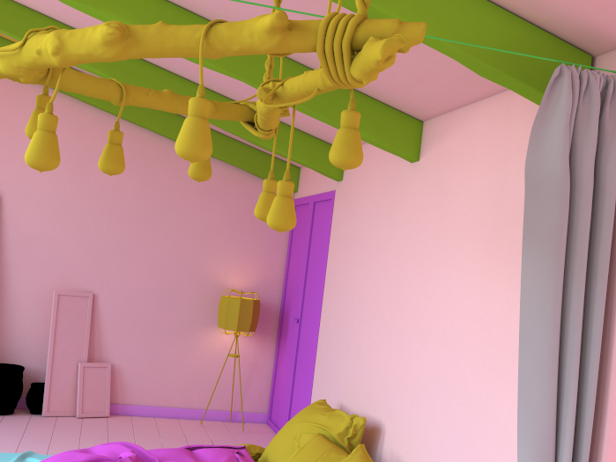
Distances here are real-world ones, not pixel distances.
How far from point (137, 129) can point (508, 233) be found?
17.9ft

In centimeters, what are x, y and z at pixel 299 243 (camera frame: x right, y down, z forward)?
(-10, 14, 859)

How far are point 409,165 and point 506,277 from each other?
1.74 m

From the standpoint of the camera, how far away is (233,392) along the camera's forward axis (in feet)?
28.9

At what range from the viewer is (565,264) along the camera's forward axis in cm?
322

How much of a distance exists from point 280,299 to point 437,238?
4212 mm

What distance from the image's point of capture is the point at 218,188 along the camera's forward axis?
28.9 feet

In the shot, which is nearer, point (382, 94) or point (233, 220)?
point (382, 94)

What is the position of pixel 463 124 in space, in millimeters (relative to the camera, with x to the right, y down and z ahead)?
(965, -660, 4809)

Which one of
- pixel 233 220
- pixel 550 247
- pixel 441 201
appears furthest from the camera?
pixel 233 220

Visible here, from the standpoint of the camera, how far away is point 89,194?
27.7 ft

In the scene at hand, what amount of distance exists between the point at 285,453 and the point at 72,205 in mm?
4089

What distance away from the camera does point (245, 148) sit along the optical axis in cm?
875

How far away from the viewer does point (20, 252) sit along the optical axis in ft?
27.1

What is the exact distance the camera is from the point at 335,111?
5298mm

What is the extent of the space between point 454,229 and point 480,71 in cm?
146

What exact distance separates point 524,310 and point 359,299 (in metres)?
3.15

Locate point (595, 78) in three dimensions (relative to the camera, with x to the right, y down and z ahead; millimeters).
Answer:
(1186, -629, 3194)

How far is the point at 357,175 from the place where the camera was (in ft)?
22.3

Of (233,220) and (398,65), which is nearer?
(398,65)

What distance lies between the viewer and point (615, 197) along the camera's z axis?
3.19m

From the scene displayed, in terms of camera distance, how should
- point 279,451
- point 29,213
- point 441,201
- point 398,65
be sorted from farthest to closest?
1. point 29,213
2. point 279,451
3. point 441,201
4. point 398,65

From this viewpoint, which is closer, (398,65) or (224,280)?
(398,65)
